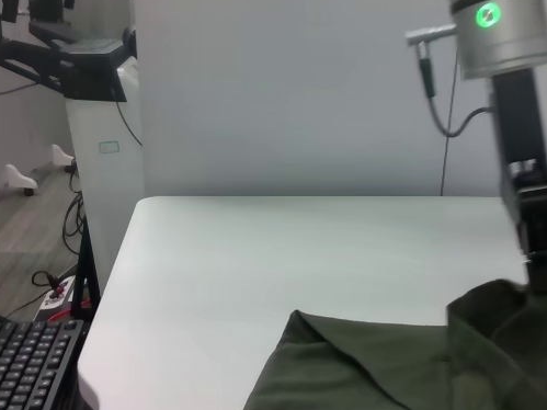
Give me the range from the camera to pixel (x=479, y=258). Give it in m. about 0.654 meters
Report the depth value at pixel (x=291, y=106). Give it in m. about 0.807 meters
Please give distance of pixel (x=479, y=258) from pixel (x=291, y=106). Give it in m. about 0.294 meters
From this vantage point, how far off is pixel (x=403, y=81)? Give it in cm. about 80.8 centimeters
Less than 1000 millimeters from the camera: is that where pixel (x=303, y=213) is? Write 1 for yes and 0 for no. 1
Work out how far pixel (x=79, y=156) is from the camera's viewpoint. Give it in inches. about 65.1 inches
